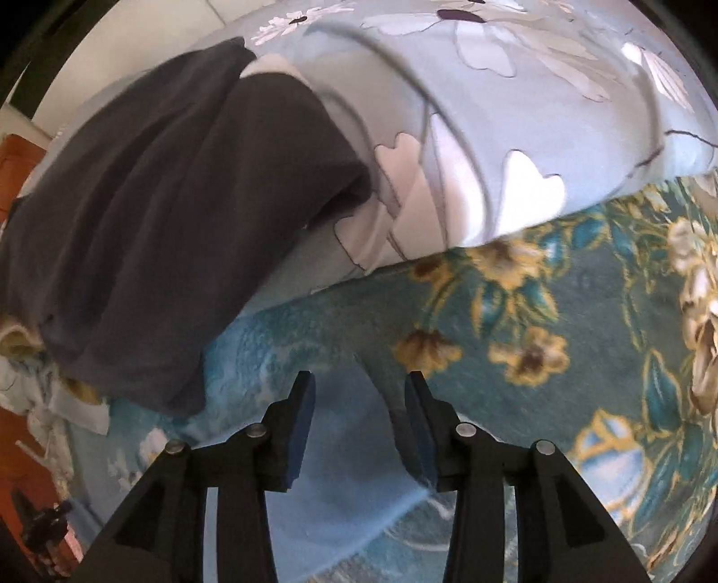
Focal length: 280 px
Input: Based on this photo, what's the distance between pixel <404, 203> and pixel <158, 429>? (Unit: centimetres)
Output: approximately 24.4 cm
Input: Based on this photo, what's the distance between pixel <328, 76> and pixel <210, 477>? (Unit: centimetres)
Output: approximately 18.9 cm
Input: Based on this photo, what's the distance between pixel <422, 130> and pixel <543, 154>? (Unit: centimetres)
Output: approximately 5.6 cm
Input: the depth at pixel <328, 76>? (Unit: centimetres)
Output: approximately 11.5 cm
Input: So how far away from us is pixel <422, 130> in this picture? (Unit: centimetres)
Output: approximately 10.0 cm
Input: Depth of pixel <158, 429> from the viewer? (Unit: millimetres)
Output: approximately 169 mm
